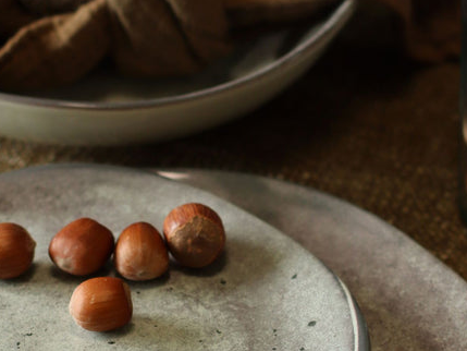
Operator: Ignore everything else; how wide is the hazelnut at pixel (82, 246)? (in mm)
Robot: 18
